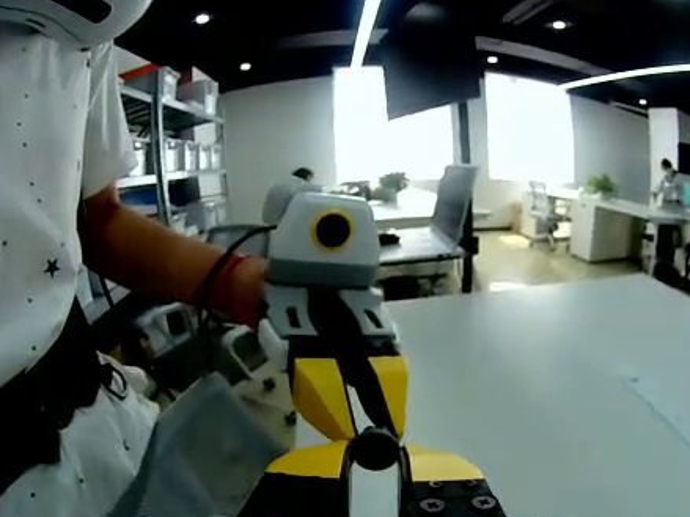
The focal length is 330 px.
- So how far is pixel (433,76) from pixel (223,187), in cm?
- 304.5 centimeters.
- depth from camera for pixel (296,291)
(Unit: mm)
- 225 millimeters.
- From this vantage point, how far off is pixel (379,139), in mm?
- 4428 millimeters.
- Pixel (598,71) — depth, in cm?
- 317.9 centimeters.
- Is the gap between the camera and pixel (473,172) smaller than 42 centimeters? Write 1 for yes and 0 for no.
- 0
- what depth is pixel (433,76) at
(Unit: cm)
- 85.9 centimeters.
